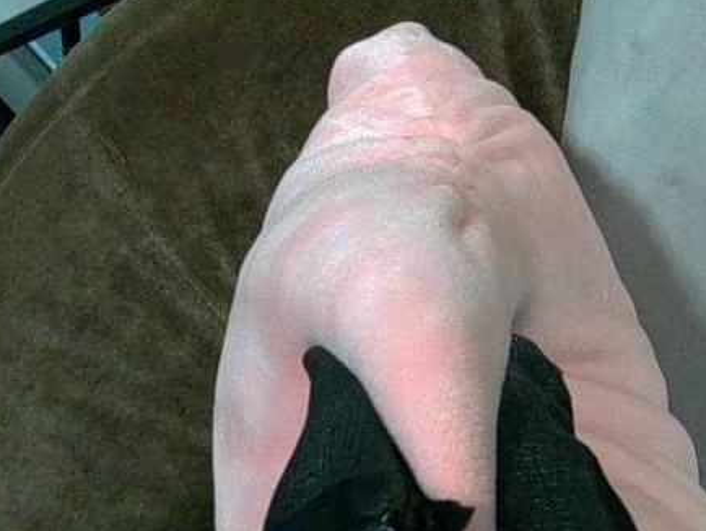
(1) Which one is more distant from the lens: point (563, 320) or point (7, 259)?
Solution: point (7, 259)
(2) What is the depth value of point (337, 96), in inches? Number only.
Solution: 8.1
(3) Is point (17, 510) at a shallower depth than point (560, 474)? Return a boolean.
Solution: False
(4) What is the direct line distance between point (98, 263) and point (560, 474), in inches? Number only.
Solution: 18.5
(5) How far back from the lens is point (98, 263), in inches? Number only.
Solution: 19.1
